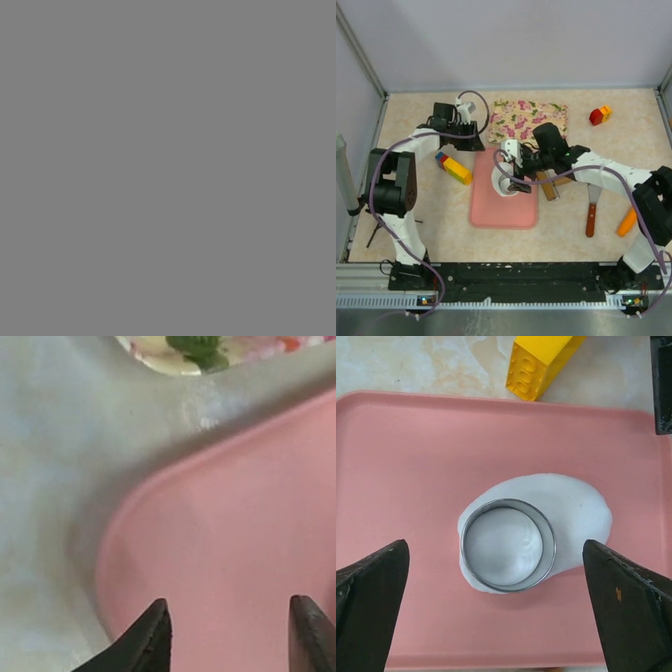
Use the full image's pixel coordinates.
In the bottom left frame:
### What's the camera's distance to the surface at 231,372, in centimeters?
19.3 cm

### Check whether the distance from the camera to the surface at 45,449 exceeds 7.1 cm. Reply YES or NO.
YES

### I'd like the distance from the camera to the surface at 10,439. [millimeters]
173 mm

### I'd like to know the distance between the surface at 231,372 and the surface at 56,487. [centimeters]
6.7 cm

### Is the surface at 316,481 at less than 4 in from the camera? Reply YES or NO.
NO

